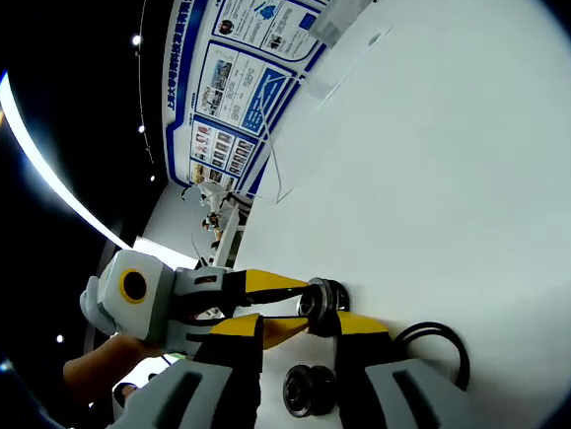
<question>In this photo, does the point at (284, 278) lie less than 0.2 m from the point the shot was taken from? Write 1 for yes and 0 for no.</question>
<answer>1</answer>
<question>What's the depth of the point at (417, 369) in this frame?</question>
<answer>Approximately 0.050 m</answer>
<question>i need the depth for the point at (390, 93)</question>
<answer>Approximately 0.173 m</answer>
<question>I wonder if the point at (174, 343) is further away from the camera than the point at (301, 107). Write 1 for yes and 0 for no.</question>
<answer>0</answer>
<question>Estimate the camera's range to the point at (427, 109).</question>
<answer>Approximately 0.114 m</answer>
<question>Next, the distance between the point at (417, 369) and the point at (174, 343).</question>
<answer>Approximately 0.177 m</answer>
